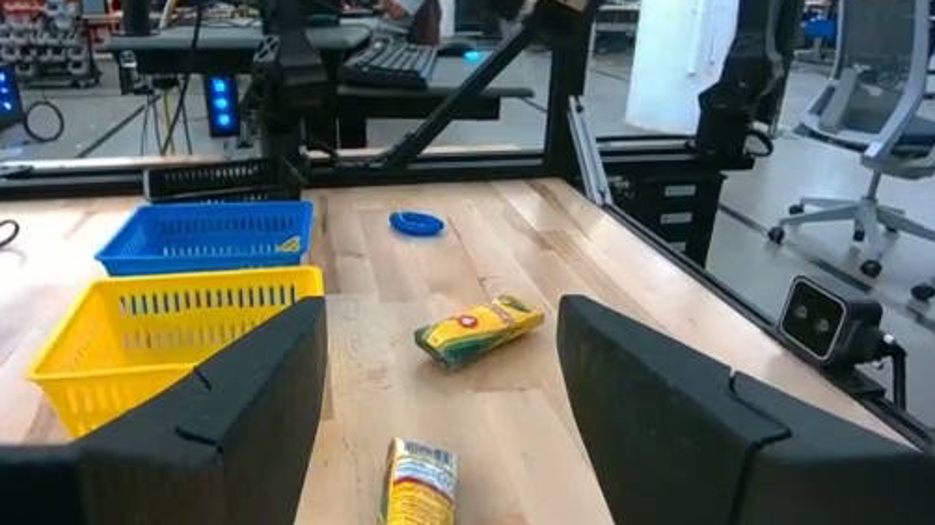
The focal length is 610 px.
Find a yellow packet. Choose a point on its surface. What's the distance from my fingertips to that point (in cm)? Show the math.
Where the fingertips would meet: at (448, 318), depth ≈ 11.0 cm
Yellow packet: at (421, 466), depth ≈ 28.7 cm
Ahead = object depth - fingertip depth = 28.7 - 11.0 = 17.7 cm
Right of the fingertips ≈ 0.4 cm
Down from the fingertips ≈ 10.2 cm
Total distance = sqrt(ahead^2 + right^2 + down^2) = sqrt(17.7^2 + 0.4^2 + 10.2^2) = 20.4 cm
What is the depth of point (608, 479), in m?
0.09
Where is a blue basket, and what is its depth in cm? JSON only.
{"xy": [177, 237], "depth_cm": 53.2}
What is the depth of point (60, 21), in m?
4.87
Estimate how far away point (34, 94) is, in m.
5.28
